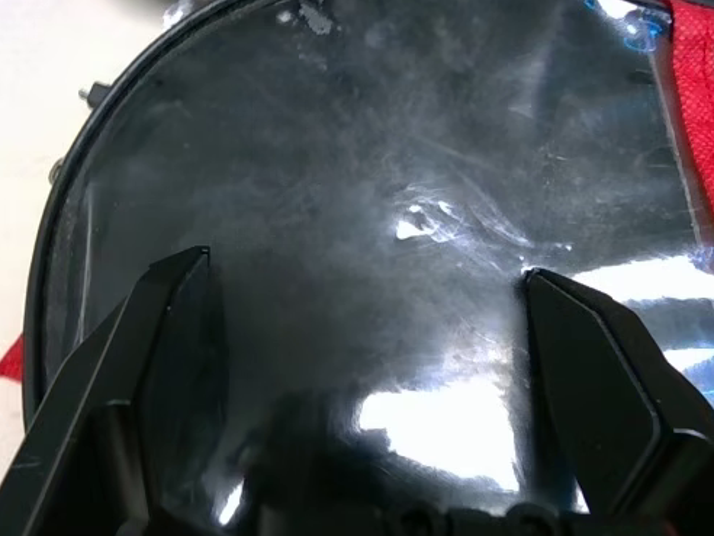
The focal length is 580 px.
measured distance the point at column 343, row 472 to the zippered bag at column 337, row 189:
63 mm
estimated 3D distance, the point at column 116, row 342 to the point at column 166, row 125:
71 mm
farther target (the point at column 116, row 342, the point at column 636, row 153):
the point at column 636, row 153
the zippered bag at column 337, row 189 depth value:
136 mm
